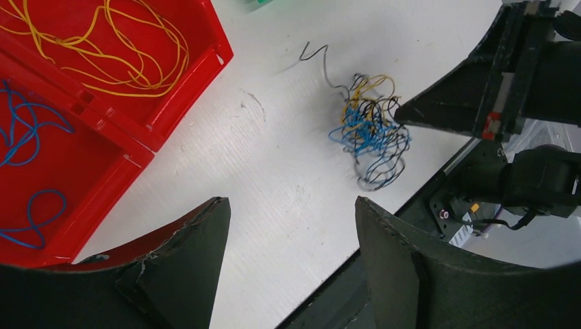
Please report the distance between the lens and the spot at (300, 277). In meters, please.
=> 0.357
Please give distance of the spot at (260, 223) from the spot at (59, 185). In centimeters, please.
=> 19.1
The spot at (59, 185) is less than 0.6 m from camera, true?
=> yes
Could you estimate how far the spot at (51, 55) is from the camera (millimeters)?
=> 249
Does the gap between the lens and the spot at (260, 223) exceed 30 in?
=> no
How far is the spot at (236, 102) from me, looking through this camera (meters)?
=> 0.318
